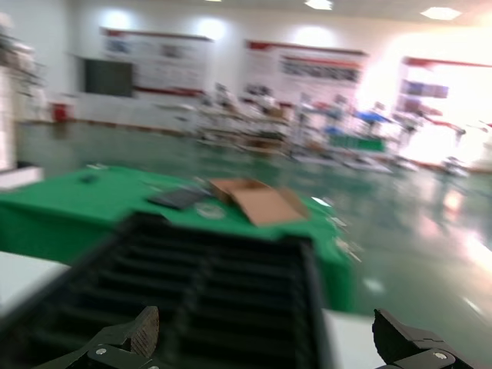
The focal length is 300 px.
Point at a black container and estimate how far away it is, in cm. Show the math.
Location: (238, 300)
Edges: (41, 290), (320, 290)
Span in pixels = 320 − 41 = 279 px
Physical span ≈ 35.2 cm
Distance = focal length × physical span ÷ span in pixels = 300 × 35.2 ÷ 279 = 37.8 cm
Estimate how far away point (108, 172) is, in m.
1.443
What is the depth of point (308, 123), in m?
7.193
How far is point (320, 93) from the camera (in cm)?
720.6
